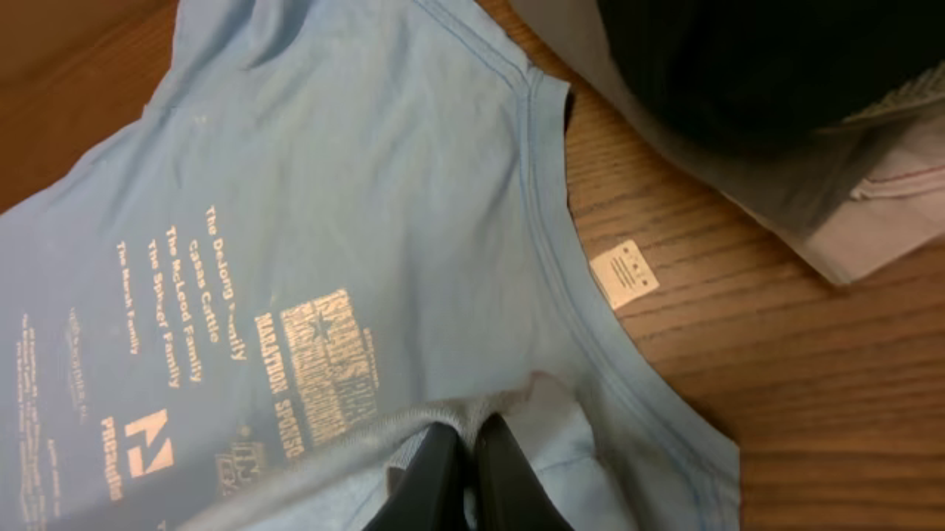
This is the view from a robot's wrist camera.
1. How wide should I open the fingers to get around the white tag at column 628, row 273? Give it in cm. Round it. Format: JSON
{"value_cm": 2}
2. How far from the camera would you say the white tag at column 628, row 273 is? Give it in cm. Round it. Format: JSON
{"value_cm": 22}
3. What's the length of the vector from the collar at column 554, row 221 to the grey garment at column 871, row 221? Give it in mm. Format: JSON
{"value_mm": 123}
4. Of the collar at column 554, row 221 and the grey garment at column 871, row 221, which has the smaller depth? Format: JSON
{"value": "grey garment"}
